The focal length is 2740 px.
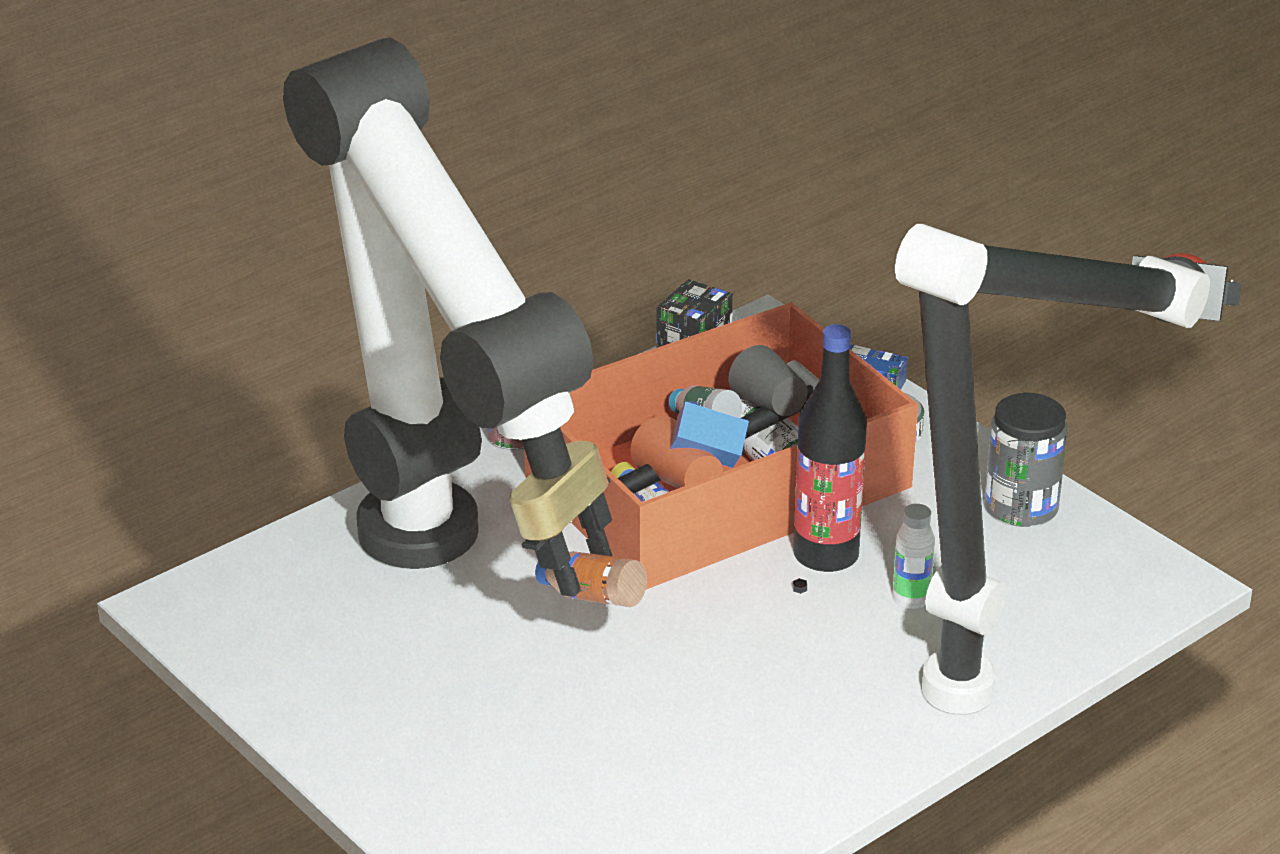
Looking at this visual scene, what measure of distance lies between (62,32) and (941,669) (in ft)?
10.798

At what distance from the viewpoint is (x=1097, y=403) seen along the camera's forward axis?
453.6 cm

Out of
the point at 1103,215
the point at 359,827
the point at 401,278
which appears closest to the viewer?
the point at 359,827

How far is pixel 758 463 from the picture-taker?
3088 mm

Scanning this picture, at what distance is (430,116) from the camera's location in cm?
534.5

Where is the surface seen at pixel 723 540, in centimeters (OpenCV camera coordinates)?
(9.5, 12.9, 312.0)

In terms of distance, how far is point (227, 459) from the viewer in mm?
4404

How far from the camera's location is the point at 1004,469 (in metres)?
3.147

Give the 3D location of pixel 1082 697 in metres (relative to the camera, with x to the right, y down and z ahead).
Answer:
(0.476, 0.291, 2.951)

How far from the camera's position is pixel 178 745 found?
384.0cm

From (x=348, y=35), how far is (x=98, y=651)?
6.515ft

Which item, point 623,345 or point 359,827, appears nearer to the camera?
point 359,827

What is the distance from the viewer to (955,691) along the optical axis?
2.898 m

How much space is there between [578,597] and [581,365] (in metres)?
0.273

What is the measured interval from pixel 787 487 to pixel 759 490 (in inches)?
1.59

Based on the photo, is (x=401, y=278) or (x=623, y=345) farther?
(x=623, y=345)

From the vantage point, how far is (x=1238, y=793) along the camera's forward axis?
148.07 inches
